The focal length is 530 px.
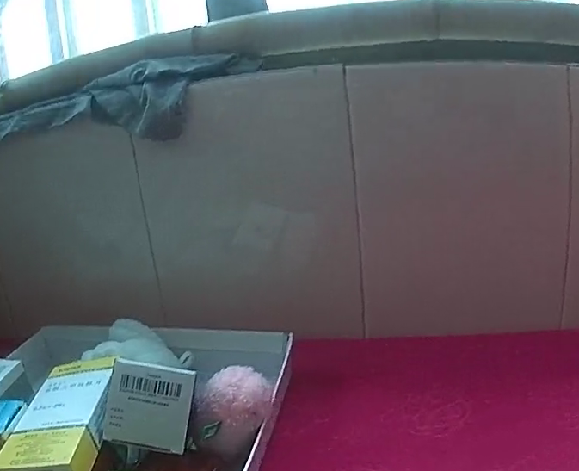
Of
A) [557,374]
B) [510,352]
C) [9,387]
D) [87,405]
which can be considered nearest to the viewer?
[87,405]

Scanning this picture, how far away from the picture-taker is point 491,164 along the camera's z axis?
0.444 metres

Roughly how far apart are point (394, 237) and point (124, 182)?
0.842 ft

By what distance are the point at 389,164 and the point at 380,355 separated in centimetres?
17.0

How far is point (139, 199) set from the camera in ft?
1.619

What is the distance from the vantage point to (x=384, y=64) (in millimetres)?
434

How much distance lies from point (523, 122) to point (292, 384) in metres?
0.305

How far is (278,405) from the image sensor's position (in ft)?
1.225

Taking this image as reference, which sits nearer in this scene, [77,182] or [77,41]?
[77,182]

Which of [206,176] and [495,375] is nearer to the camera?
[495,375]

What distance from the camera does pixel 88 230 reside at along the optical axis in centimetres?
50.9

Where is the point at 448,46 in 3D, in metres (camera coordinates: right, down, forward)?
(0.146, -0.179, 0.457)

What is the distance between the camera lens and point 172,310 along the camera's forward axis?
1.712 feet

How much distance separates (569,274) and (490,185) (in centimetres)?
11.9

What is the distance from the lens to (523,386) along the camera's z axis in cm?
39.1

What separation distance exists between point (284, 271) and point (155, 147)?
0.548 ft

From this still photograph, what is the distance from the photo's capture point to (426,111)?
0.440 meters

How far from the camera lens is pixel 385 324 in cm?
49.6

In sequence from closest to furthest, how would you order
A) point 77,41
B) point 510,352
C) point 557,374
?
point 557,374 → point 510,352 → point 77,41

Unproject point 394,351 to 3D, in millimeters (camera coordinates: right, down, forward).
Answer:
(96, 103, 467)

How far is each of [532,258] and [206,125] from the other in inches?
12.62

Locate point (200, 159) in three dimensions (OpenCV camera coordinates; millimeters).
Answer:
(-80, -70, 476)

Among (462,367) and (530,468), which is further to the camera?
(462,367)
